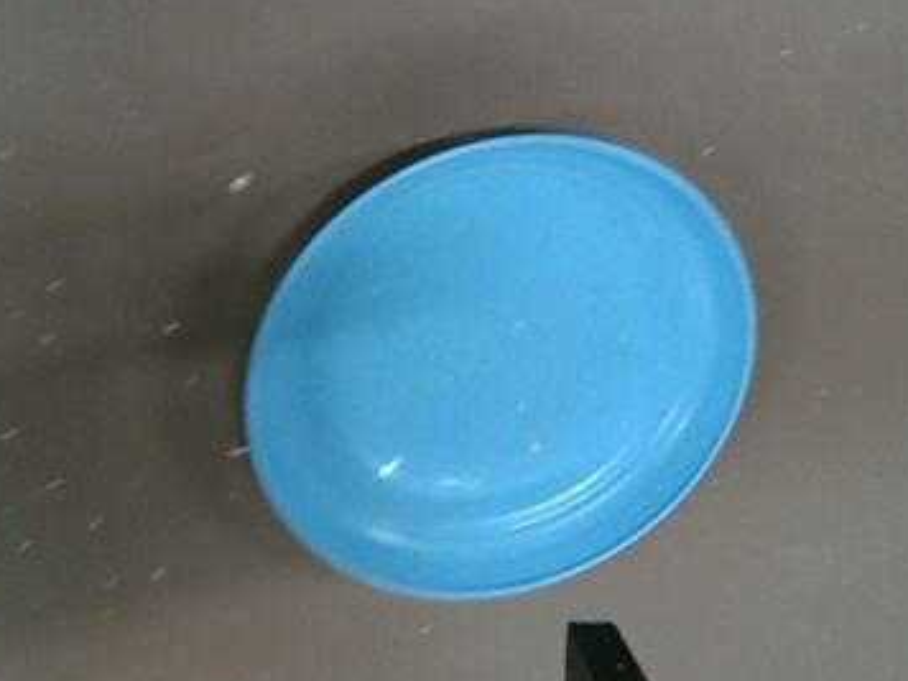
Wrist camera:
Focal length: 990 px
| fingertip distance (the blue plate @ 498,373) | 0.24 m |
